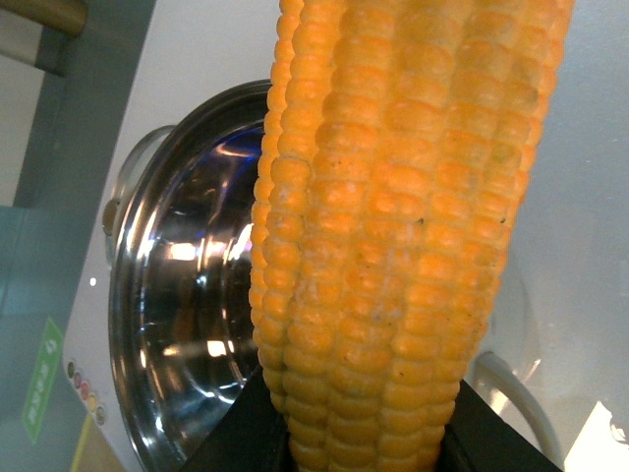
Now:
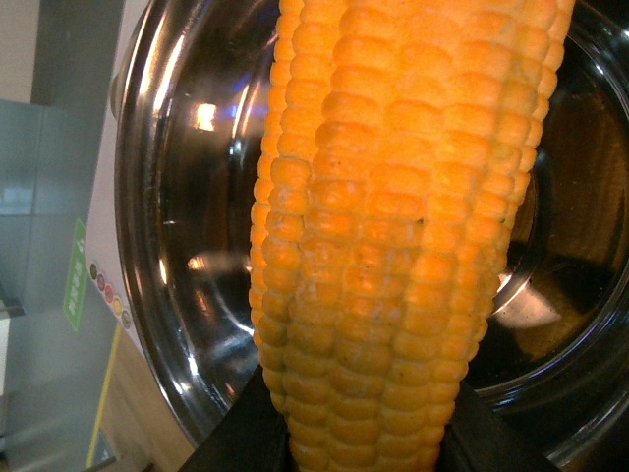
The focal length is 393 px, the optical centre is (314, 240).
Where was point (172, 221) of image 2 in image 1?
[151, 323]
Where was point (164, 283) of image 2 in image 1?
[143, 367]
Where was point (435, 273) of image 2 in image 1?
moved
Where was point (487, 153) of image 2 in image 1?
moved
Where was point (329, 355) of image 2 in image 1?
moved
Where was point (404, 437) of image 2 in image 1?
on the gripper
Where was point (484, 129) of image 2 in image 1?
moved
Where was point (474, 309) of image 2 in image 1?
on the gripper
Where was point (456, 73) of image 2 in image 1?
moved
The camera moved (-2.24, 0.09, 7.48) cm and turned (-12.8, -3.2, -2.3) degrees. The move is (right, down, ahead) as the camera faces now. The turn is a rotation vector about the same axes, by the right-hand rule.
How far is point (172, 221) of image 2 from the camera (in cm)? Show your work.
Match in image 1: (151, 323)
Lens distortion: small
Without the rotation = (151, 323) rotated by (12.8, 3.2, 2.3) degrees = (178, 227)
Parallax in x = 178 − 172 = 6 px, too small to triangulate
Depth by eye ≈ 18.0 cm
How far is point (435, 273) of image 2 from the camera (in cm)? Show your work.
Match in image 1: it moved, so can't triangulate
Depth by eye ≈ 5.8 cm
